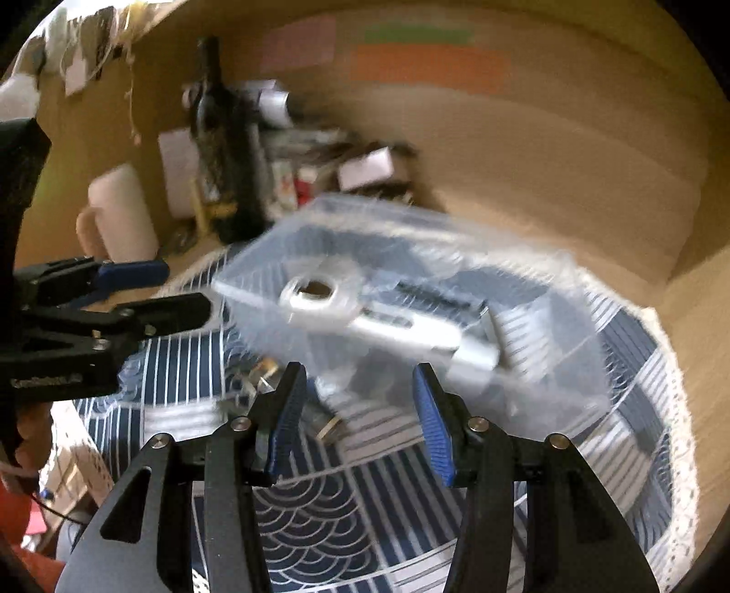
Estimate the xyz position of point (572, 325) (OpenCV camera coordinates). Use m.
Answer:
(0.165, 0.018, 0.170)

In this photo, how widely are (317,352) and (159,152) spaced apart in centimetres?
41.2

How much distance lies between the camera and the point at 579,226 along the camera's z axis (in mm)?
276

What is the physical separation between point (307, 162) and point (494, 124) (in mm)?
239

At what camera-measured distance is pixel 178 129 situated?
1.020ft

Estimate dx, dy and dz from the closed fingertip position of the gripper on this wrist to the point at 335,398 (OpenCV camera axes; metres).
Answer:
(-0.017, 0.031, 0.060)

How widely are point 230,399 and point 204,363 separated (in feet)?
0.150

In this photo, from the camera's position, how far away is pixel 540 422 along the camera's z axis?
5.06 inches

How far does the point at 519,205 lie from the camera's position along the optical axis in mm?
311

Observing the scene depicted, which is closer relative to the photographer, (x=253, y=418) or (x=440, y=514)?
(x=253, y=418)

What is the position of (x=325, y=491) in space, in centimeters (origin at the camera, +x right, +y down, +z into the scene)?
(-2.0, 11.4, 14.1)

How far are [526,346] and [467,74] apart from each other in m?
0.317

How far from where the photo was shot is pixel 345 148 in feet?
1.071

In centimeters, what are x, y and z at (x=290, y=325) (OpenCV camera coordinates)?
(-4.0, 1.4, 16.4)

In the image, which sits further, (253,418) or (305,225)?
(305,225)

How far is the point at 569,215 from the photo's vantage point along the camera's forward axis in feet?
0.911

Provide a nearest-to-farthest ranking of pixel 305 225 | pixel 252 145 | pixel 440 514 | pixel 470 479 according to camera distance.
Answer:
pixel 470 479 → pixel 440 514 → pixel 305 225 → pixel 252 145

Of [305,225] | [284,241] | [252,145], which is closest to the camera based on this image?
[284,241]

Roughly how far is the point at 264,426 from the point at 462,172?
0.367 metres

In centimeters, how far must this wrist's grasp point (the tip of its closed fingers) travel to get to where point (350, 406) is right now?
6.6

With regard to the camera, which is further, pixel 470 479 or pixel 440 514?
pixel 440 514

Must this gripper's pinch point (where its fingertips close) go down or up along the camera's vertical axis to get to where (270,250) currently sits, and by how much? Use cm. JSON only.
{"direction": "up", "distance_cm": 7.9}

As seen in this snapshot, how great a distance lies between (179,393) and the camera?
18.4cm

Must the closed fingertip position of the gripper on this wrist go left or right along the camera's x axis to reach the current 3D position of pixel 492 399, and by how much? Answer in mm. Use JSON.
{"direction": "right", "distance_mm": 71}

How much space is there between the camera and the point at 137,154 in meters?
0.279

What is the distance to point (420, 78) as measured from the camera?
268 millimetres

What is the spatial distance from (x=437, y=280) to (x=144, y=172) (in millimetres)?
445
